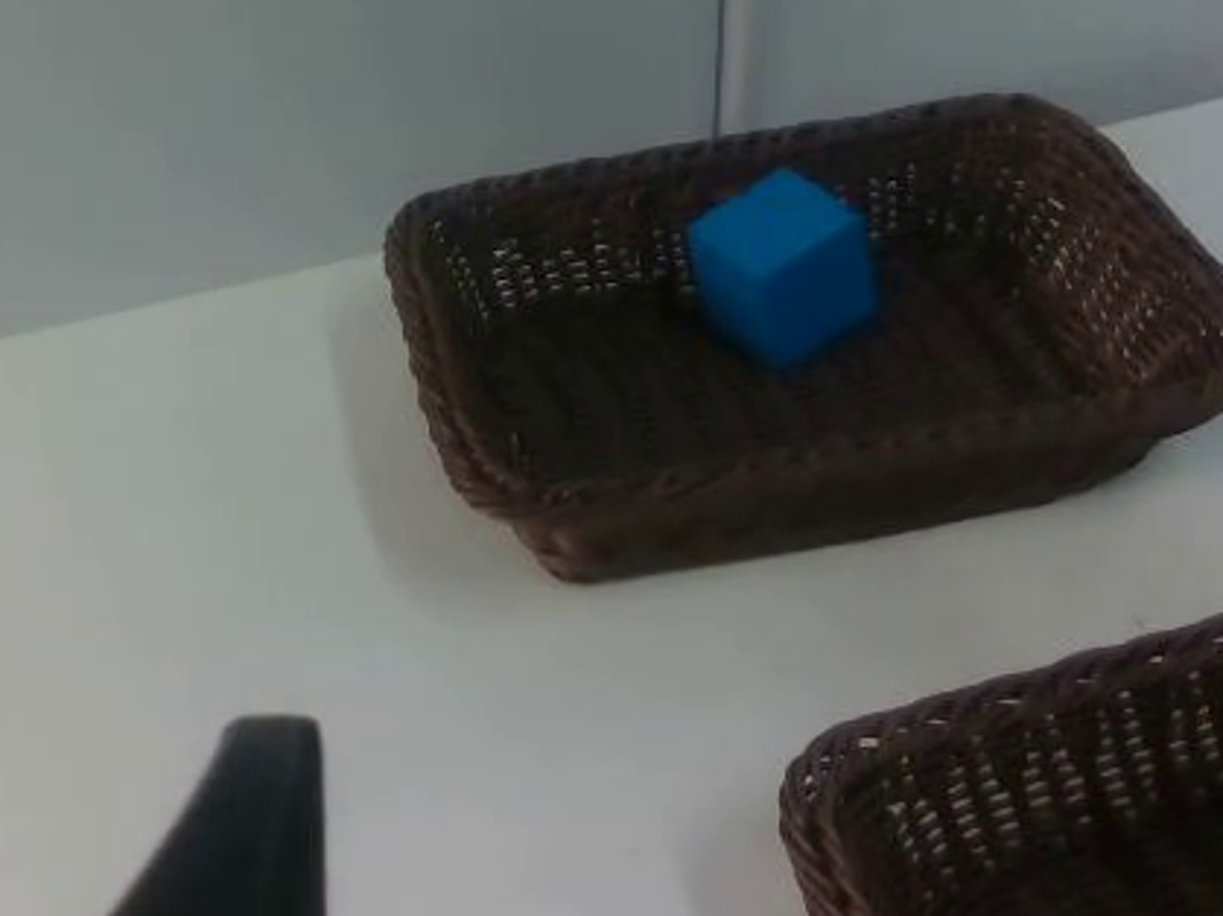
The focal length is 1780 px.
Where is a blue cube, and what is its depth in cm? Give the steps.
Location: (780, 264)
Edge pixels: (707, 315), (863, 218)
Size in the image = sqrt((863 - 707)^2 + (315 - 218)^2) = 184 px
Actual size ≈ 7.3 cm
Distance = focal length * actual size / size in the image = 1780 * 7.3 / 184 = 70.6 cm
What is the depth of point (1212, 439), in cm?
68.7
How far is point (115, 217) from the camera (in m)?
0.773
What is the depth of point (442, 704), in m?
0.625
